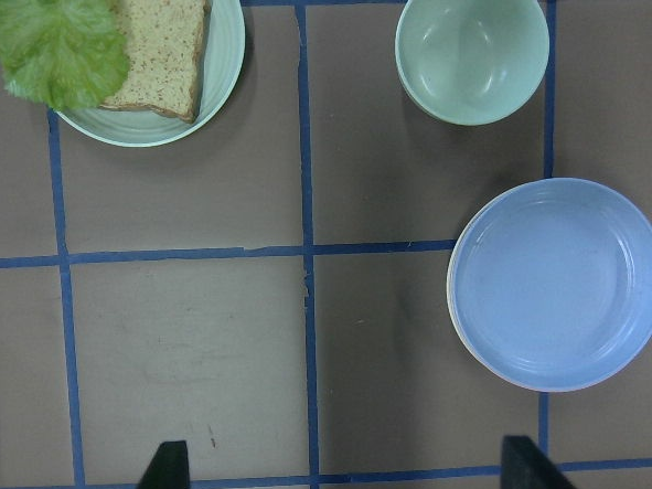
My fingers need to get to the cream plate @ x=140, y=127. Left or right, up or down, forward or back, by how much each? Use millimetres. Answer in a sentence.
167 mm left, 151 mm up and 340 mm forward to get there.
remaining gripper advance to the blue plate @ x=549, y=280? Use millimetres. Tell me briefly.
Around 354 mm forward.
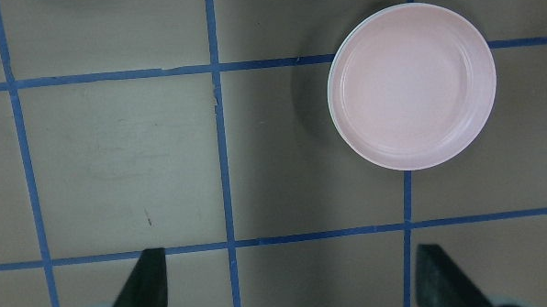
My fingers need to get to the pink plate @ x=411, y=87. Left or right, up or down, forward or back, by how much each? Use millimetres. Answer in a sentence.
179 mm right, 37 mm up and 379 mm forward to get there.
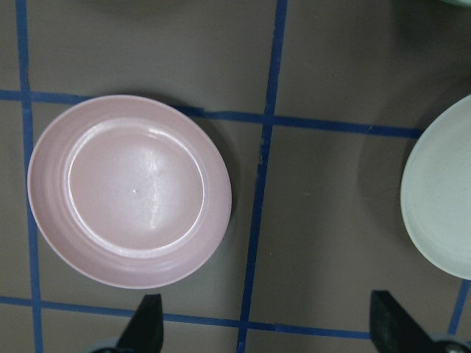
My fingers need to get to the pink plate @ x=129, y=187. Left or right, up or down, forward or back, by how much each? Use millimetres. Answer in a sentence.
127 mm left, 25 mm up and 202 mm forward to get there.
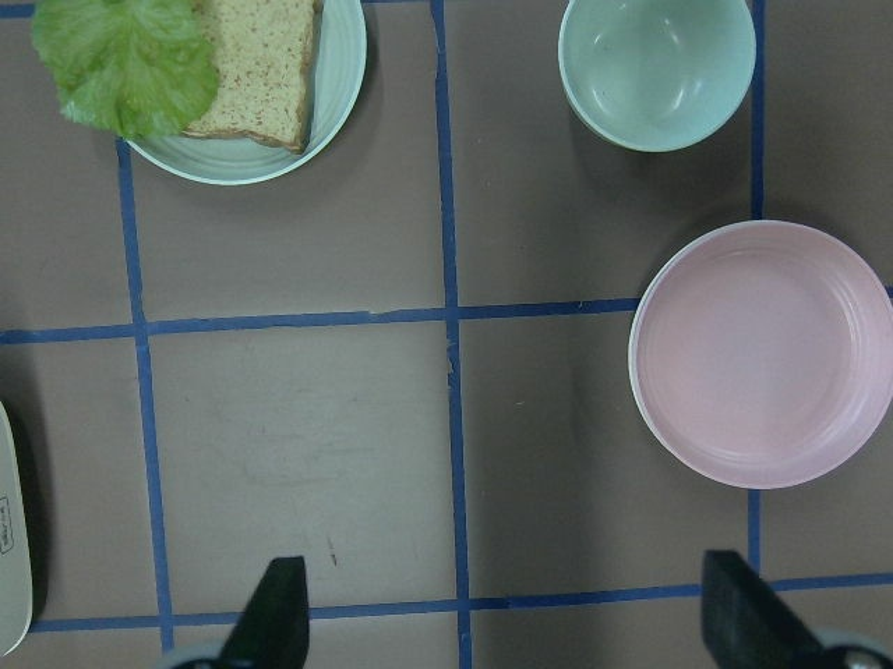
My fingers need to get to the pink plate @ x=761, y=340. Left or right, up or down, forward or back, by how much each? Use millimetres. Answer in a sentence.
228 mm right, 15 mm up and 352 mm forward to get there.
